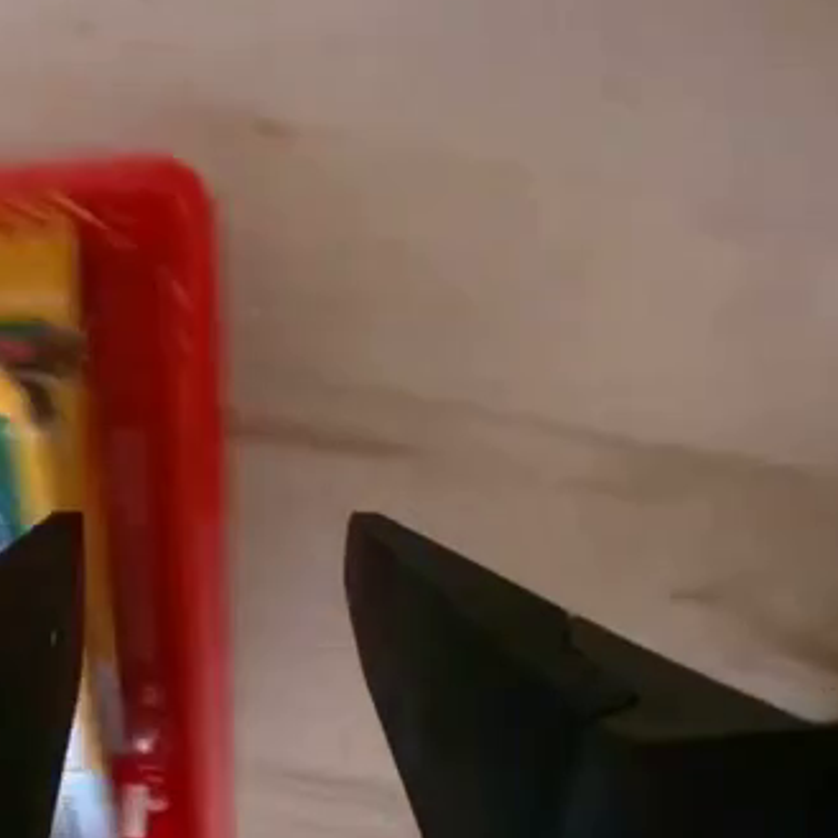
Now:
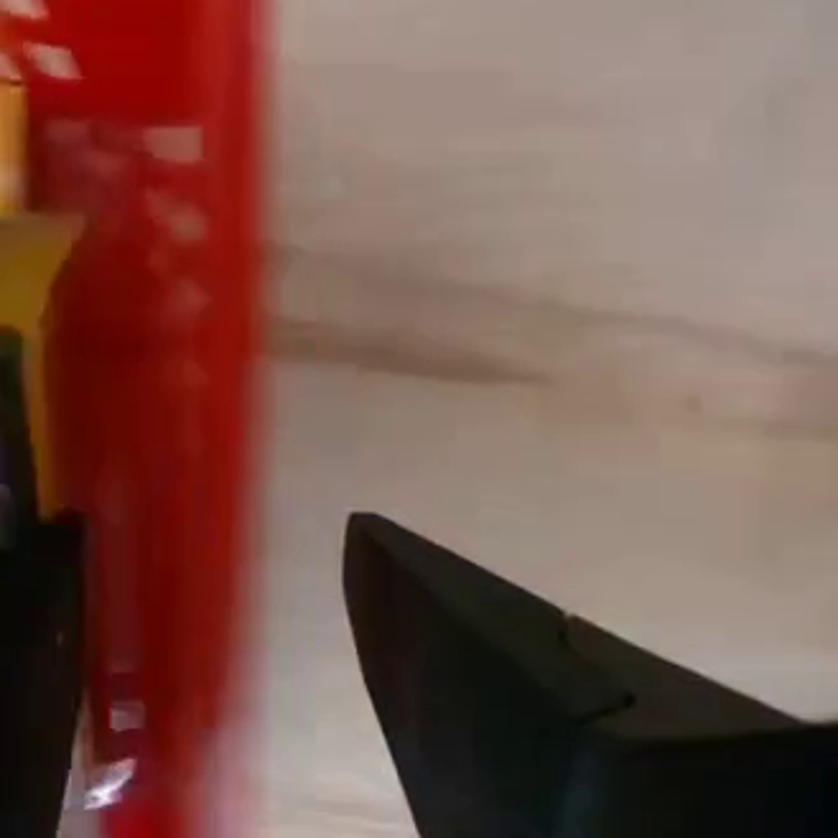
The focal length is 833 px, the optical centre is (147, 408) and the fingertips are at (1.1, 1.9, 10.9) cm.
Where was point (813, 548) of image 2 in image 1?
[625, 577]
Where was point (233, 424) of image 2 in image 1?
[204, 487]
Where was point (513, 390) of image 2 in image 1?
[398, 462]
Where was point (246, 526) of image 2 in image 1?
[218, 564]
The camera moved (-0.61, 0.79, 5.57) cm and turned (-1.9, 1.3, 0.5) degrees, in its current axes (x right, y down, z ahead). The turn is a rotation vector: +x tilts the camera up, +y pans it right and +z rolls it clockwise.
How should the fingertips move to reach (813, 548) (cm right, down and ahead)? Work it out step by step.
Same point in image 1: (625, 577)
Lens distortion: small
With the camera's turn undone = (625, 577) rotated by (1.9, -1.3, -0.5) degrees = (599, 542)
Disparity in x = 599 - 813 = -214 px
Pixels from centre = 599 - 147 = 452 px
Depth = (focal length · move right - pixels from centre · move ahead) / disparity = (833 · (-0.61) - 452 · 5.57) / (-214) = (-508.13 - 2517.64) / (-214) = -3025.77 / (-214) = 14.1 cm
Right of the camera = (x - centre x) · depth / focal length = (813 - 147) · 14.1 / 833 = 11.3 cm
Down from the camera = (y - centre y) · depth / focal length = (548 - 408) · 14.1 / 833 = 2.4 cm
Offset = (right, down, depth) - fingertips = (11.3, 2.4, 14.1) - (1.1, 1.9, 10.9) = (10.2, 0.5, 3.2) cm
Between the fingers? no
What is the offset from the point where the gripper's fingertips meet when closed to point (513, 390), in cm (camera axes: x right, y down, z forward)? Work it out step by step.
Same point in image 1: (398, 462)
Lens distortion: small
With the camera's turn undone = (398, 462) rotated by (1.9, -1.3, -0.5) degrees = (377, 432)
Disparity in x = 377 - 513 = -136 px
Pixels from centre = 377 - 147 = 230 px
Depth = (focal length · move right - pixels from centre · move ahead) / disparity = (833 · (-0.61) - 230 · 5.57) / (-136) = (-508.13 - 1281.1) / (-136) = -1789.23 / (-136) = 13.2 cm
Right of the camera = (x - centre x) · depth / focal length = (513 - 147) · 13.2 / 833 = 5.8 cm
Down from the camera = (y - centre y) · depth / focal length = (390 - 408) · 13.2 / 833 = -0.3 cm
Offset = (right, down, depth) - fingertips = (5.8, -0.3, 13.2) - (1.1, 1.9, 10.9) = (4.7, -2.2, 2.3) cm
Between the fingers? no
